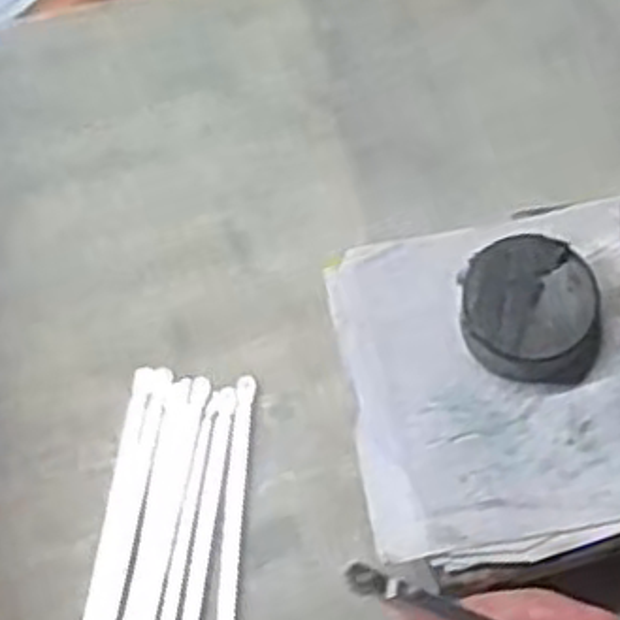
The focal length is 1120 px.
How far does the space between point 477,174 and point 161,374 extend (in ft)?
0.441

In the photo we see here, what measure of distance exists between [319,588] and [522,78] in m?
0.203

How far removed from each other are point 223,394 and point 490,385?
105 millimetres

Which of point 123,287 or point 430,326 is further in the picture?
point 123,287

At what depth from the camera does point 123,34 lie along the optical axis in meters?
0.447

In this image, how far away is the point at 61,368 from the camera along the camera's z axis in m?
0.401

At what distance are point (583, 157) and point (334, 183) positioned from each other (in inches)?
3.68

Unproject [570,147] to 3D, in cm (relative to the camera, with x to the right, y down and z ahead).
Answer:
(9.7, -6.1, 41.3)

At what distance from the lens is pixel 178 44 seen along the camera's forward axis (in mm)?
443

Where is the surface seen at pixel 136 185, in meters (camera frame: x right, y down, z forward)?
(-0.065, -0.047, 0.425)

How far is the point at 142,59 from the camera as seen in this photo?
1.452 feet

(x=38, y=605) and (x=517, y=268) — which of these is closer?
(x=517, y=268)

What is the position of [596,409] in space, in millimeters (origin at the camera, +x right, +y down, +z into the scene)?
(82, 29, 322)

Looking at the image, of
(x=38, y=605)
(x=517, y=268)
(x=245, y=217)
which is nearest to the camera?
(x=517, y=268)

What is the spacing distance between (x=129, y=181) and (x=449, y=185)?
0.120 m

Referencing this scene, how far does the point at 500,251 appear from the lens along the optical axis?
1.043 ft

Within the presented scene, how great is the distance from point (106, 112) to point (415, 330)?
17.2cm

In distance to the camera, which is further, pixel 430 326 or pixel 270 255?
pixel 270 255

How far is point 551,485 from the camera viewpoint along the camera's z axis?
31.4cm

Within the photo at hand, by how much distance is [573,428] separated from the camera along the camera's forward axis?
0.320m

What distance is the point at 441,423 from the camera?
32.3cm

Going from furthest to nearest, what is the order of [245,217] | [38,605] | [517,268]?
[245,217] > [38,605] > [517,268]

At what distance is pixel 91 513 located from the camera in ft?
1.264
